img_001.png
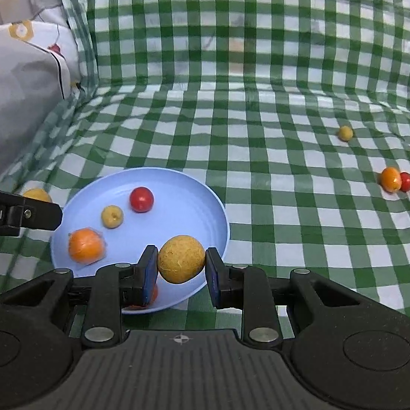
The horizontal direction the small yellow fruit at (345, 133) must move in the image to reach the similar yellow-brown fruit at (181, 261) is left.
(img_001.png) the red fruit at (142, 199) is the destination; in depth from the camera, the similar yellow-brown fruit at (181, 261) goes farther
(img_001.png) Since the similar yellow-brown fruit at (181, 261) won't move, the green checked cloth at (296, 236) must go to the left in the image to meet it.
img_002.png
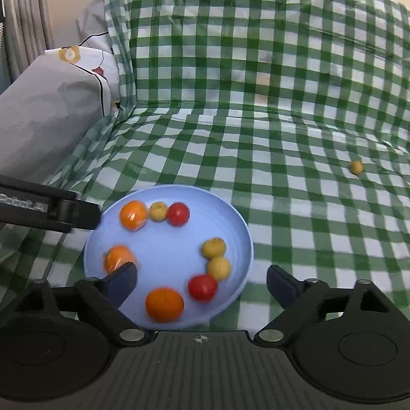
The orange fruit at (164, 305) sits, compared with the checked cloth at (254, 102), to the left in the photo.
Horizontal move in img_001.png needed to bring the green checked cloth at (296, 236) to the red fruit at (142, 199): left.
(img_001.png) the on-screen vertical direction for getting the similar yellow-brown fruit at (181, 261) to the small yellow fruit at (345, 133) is up
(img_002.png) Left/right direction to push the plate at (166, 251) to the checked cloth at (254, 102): right.
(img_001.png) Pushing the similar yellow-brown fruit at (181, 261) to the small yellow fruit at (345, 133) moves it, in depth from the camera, farther
